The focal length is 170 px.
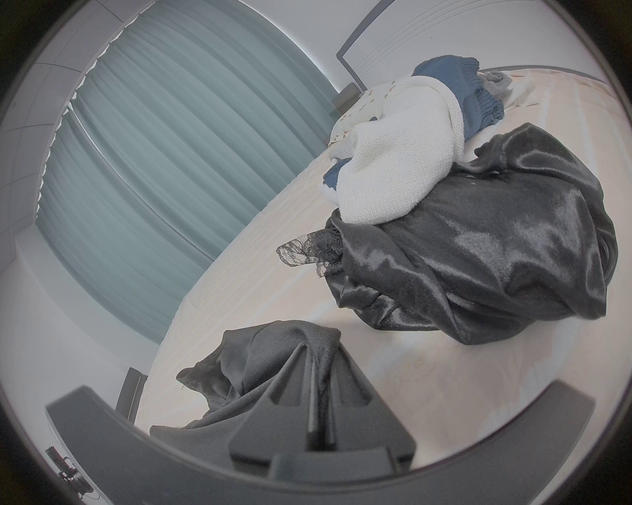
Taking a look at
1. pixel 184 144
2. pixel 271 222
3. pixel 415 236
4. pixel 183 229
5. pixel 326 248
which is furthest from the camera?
pixel 183 229

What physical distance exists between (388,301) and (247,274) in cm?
35.0

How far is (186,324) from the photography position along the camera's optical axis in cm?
54.6

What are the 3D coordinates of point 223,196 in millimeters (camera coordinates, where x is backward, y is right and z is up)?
(-1182, -709, 433)

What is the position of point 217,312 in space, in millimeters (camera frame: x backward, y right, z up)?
(-365, -238, -144)

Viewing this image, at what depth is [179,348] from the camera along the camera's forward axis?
419 mm

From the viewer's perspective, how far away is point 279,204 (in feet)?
2.30

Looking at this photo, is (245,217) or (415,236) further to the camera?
(245,217)

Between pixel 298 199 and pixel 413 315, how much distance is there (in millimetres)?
487

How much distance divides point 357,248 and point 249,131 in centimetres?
137.2

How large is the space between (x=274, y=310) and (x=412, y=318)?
6.76 inches

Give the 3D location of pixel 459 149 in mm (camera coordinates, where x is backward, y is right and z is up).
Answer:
(-92, 109, 78)

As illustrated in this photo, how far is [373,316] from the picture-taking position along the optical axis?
114 millimetres

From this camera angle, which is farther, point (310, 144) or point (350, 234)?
point (310, 144)

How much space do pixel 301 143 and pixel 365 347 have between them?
4.581 feet

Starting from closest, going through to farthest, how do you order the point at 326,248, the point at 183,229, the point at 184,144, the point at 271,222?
the point at 326,248 < the point at 271,222 < the point at 184,144 < the point at 183,229

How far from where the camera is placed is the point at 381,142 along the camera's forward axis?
0.365ft

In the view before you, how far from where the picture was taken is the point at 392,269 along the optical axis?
92 mm

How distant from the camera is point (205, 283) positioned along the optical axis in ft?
2.43

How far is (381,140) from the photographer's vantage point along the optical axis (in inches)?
4.38

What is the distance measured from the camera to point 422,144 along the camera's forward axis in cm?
9.5

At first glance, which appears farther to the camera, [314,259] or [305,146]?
[305,146]

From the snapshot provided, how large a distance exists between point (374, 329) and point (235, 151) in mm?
1392
